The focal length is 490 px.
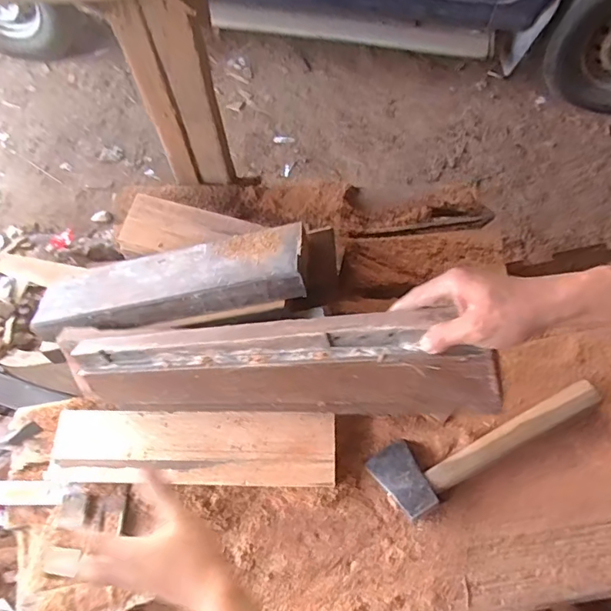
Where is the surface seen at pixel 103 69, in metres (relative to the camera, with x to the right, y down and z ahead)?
(-0.893, -1.024, 2.228)

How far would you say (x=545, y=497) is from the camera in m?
0.694

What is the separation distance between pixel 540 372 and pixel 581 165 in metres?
1.434

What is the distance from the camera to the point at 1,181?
77.81 inches

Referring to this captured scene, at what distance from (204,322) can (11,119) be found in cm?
190.5

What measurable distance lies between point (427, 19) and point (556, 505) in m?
1.749

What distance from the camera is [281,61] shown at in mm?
2203

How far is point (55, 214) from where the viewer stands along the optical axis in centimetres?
200.8

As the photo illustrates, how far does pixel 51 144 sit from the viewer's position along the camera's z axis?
2074 mm

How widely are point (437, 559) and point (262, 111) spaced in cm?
189.7

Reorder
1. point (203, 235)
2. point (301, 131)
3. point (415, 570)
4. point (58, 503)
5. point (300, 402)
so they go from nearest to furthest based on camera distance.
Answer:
1. point (300, 402)
2. point (415, 570)
3. point (58, 503)
4. point (203, 235)
5. point (301, 131)

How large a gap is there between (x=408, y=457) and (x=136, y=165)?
1736 mm

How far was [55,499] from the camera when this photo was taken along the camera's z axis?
759 millimetres

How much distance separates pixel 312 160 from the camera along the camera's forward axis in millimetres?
2054

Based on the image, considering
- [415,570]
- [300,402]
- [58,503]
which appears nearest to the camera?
[300,402]

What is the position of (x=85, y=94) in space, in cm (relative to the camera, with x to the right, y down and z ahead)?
(-96.7, -91.0, 220.1)

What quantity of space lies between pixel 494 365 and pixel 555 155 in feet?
5.812

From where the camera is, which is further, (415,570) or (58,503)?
(58,503)

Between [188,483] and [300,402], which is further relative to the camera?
[188,483]

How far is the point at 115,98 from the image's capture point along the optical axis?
2.262 meters

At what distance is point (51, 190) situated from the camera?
2016 mm

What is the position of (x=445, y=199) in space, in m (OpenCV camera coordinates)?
(0.308, -0.227, 1.107)

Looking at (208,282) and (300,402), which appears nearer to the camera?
(300,402)
